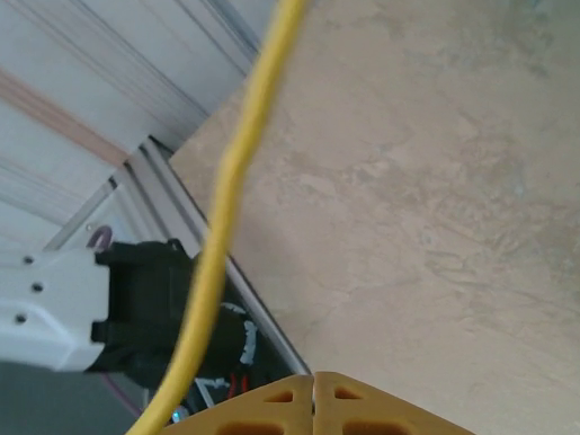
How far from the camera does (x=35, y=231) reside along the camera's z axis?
0.593m

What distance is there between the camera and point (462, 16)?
410 millimetres

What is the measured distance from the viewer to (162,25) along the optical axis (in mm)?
521

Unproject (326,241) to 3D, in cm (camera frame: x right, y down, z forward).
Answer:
(3.2, 2.2, 39.0)

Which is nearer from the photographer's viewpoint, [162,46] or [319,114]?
[319,114]

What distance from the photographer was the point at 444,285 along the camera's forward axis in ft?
1.056

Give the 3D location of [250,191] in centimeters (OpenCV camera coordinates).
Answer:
(-4.0, -2.7, 46.1)

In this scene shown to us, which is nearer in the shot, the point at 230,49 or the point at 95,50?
the point at 95,50

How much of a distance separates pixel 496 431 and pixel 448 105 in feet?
0.846

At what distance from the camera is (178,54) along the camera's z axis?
55.0 cm

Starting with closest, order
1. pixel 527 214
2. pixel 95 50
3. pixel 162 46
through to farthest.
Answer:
pixel 527 214, pixel 95 50, pixel 162 46

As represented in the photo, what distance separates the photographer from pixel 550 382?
26.4cm

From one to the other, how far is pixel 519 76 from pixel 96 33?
1.397 ft

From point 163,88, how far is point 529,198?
441 millimetres

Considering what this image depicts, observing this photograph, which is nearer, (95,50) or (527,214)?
(527,214)

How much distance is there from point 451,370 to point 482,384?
22 mm

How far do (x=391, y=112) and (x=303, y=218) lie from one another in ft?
0.417

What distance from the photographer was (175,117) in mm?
597

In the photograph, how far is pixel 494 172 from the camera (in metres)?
0.335

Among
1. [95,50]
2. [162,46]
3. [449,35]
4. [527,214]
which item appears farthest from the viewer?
[162,46]

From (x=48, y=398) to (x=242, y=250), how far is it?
28.6 centimetres

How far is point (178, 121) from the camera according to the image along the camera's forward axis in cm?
60.3

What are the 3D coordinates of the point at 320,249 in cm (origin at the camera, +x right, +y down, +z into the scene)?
(2.7, 2.8, 39.0)
